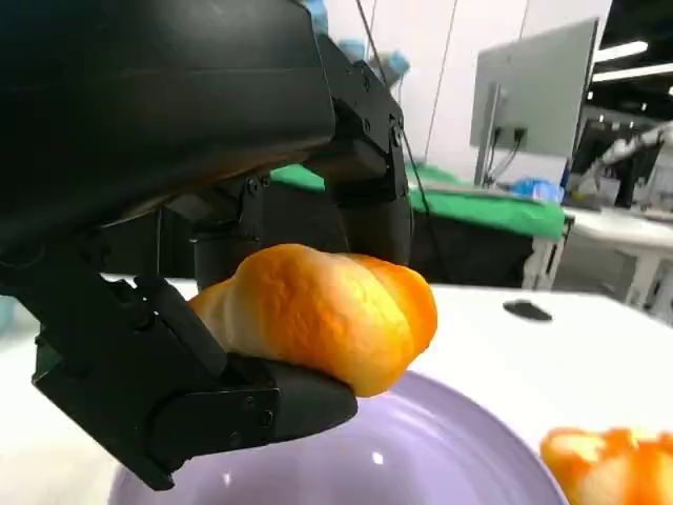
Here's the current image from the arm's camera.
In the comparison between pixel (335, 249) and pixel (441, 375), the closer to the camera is pixel (441, 375).
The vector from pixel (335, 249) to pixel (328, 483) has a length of 576 mm.
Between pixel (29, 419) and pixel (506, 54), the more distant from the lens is pixel (506, 54).
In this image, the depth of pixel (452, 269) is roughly 817 mm.
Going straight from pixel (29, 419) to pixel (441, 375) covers 268 mm.
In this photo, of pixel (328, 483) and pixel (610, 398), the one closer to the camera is pixel (328, 483).
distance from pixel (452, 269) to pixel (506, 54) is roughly 915 mm
